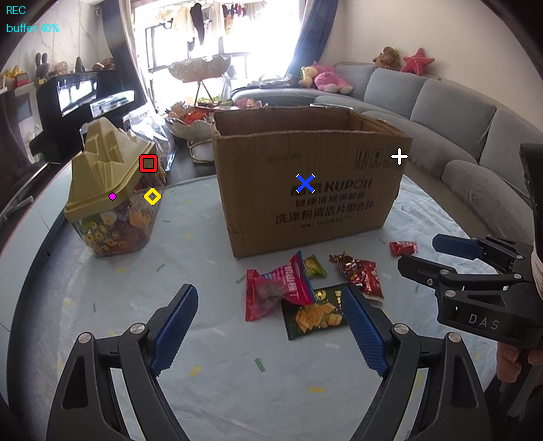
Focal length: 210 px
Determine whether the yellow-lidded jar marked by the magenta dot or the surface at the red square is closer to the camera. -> The yellow-lidded jar marked by the magenta dot
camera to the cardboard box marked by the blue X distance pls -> 8.0 inches
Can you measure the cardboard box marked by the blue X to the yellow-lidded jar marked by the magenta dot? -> 9.0 inches
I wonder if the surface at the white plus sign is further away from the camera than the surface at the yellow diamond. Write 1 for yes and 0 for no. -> 0
